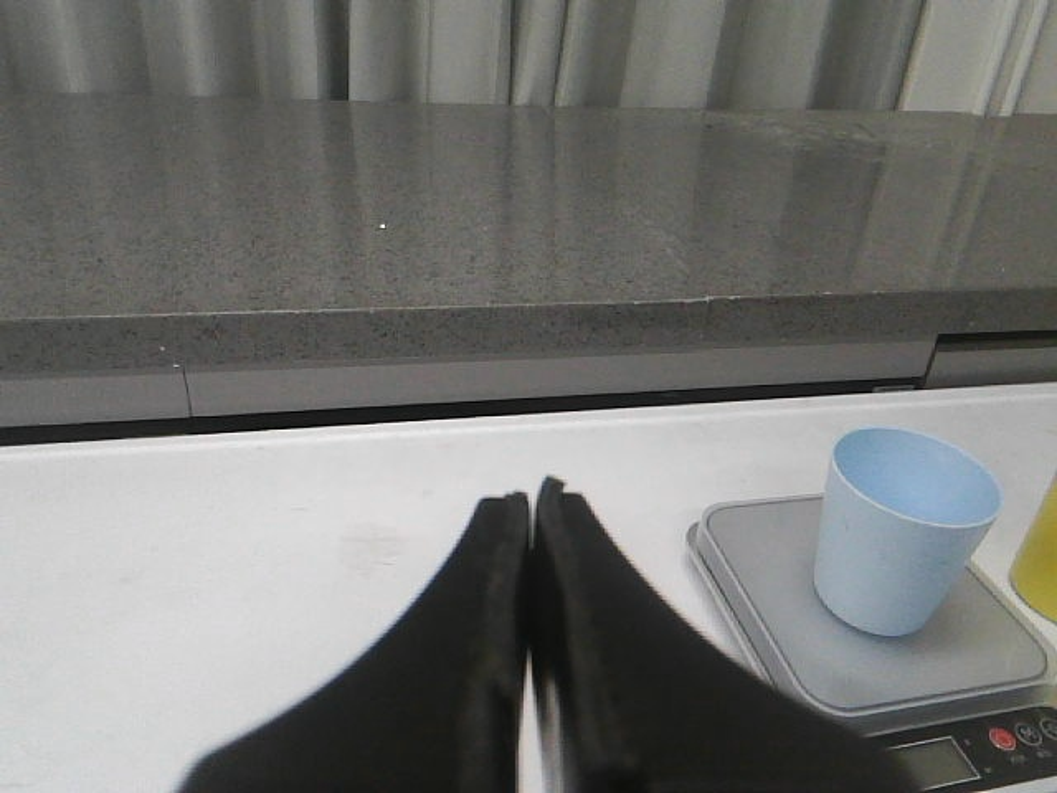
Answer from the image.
**Question:** To slide the cup away from the centre of the photo, which side of it should you push on, right or left?
**Answer:** left

**Question:** With 12 o'clock as straight ahead, which is closer to the direction of the scale located at (x=952, y=694) for a viewer in front of the camera looking back at it: 9 o'clock or 3 o'clock?
**Answer:** 9 o'clock

